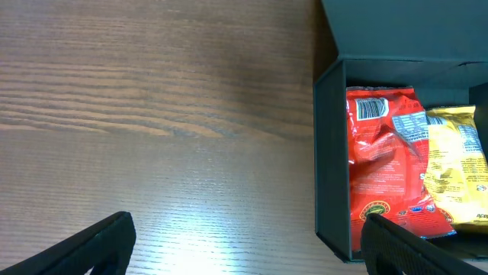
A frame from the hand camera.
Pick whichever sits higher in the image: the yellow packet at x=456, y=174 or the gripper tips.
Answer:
the yellow packet at x=456, y=174
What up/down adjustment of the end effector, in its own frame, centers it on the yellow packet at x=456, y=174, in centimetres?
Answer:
down by 7.2
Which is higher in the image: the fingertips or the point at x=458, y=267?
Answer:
the fingertips
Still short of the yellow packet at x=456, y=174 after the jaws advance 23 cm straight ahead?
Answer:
no
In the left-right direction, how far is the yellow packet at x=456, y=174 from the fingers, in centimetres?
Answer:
right by 21.8
